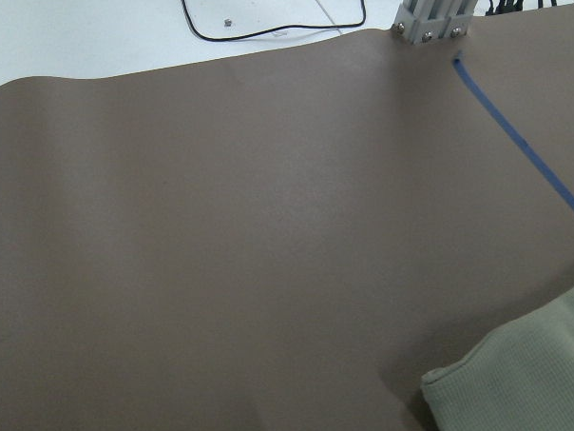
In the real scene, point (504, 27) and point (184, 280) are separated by 40.9cm, point to point.
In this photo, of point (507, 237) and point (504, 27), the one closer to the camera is point (507, 237).
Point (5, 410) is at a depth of 21.3cm.
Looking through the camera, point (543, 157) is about 34.8cm away.
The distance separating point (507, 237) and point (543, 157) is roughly 9.3cm.
